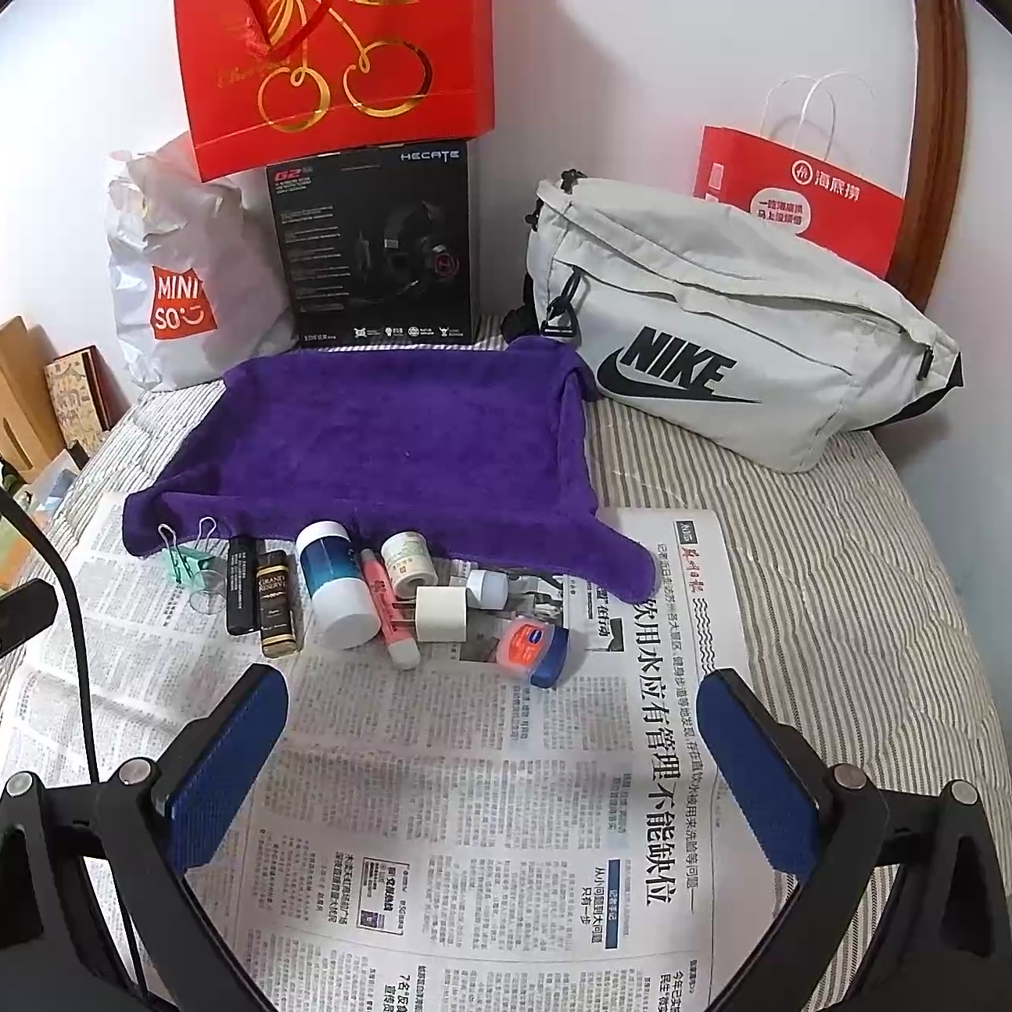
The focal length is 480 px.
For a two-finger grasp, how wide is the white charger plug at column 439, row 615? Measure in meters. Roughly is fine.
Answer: Probably around 0.03 m.
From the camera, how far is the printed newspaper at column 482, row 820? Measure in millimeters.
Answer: Roughly 204 mm from the viewpoint.
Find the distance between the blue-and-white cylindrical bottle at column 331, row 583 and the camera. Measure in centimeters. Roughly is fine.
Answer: About 26 cm from the camera.
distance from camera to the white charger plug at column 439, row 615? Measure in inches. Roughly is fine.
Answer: The white charger plug at column 439, row 615 sits about 10 in away.
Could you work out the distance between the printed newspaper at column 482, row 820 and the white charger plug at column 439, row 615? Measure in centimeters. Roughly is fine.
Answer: Somewhere around 11 cm.
